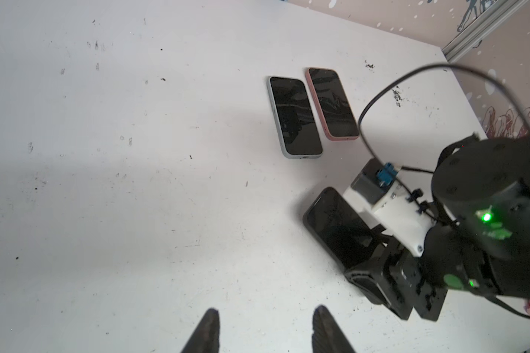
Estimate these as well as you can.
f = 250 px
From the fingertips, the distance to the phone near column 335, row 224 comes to 27.1 centimetres.
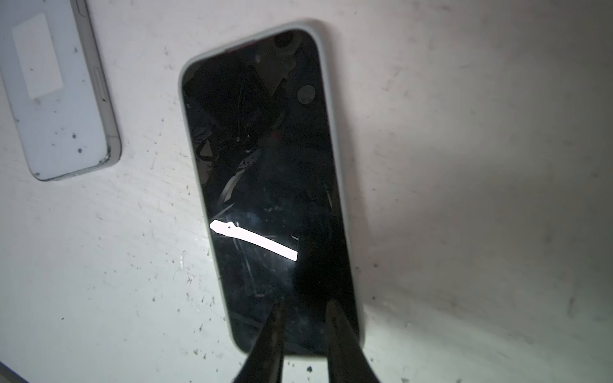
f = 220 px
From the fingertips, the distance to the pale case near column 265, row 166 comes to 6.4 centimetres.
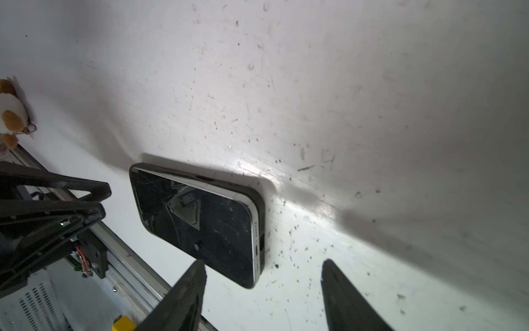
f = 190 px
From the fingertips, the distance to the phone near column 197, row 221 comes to 7.6 centimetres.
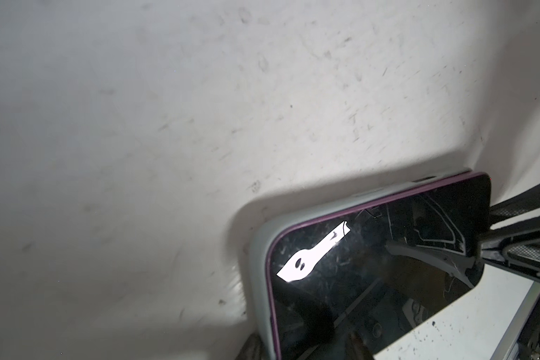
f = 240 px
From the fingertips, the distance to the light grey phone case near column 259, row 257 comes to 4.0 centimetres.
